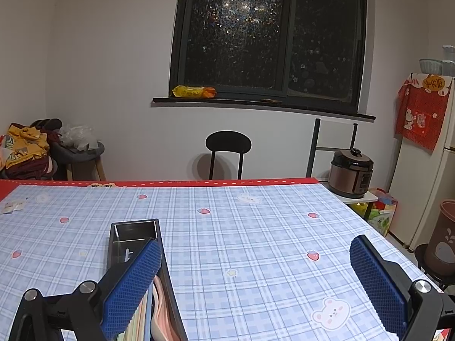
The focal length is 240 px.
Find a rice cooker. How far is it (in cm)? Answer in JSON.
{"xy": [352, 172], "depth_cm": 131.1}
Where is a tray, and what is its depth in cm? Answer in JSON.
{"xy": [133, 229], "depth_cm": 39.7}
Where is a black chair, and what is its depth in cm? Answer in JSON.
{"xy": [228, 141], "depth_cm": 123.4}
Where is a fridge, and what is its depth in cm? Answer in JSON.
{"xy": [441, 153], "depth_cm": 123.4}
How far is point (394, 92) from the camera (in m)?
1.610
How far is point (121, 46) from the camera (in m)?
1.053
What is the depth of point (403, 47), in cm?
146.4
